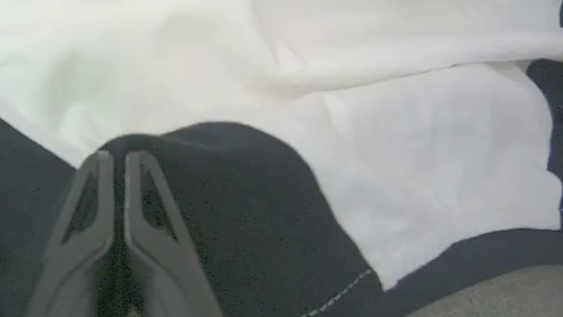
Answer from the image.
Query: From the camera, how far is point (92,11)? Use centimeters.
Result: Its depth is about 13.9 cm.
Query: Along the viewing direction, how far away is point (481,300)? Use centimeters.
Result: Depth: 19.8 cm.
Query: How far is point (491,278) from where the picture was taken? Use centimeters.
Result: Depth: 20.4 cm.
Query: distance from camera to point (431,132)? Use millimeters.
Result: Roughly 199 mm.
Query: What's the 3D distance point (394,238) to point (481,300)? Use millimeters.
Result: 45 mm
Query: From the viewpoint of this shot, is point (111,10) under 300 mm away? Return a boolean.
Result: True
